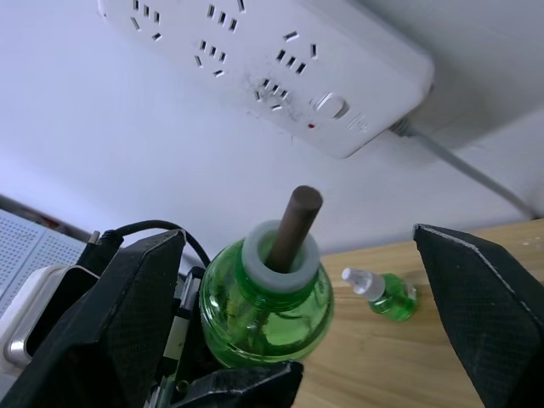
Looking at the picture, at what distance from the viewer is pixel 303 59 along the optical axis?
0.606 feet

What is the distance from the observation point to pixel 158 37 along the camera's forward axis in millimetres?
206

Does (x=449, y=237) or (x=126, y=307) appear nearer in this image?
(x=126, y=307)

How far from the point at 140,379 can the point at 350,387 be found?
39.5cm

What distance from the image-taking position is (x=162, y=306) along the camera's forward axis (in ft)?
0.27

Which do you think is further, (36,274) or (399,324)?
(399,324)

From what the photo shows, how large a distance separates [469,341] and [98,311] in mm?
80

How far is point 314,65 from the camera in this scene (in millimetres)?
186

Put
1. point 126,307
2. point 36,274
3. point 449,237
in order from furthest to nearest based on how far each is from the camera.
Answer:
point 36,274
point 449,237
point 126,307

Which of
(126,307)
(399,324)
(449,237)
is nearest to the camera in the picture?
(126,307)

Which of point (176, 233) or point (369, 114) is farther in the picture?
point (369, 114)

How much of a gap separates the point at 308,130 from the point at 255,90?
4.5 centimetres

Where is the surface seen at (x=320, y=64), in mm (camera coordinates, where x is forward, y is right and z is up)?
(184, 27, 78)

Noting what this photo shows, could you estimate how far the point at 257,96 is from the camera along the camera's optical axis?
21.9cm

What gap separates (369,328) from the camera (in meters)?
0.41

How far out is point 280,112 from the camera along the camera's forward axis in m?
0.23

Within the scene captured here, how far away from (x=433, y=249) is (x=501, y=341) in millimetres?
31

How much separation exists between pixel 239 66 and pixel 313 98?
0.05 m

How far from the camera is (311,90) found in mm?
201

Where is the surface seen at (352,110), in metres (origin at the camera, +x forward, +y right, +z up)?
(0.204, 0.049, 0.058)

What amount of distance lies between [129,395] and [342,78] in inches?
6.96

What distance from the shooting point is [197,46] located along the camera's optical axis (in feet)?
0.66

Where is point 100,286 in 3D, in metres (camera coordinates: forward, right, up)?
(0.068, -0.035, -0.017)
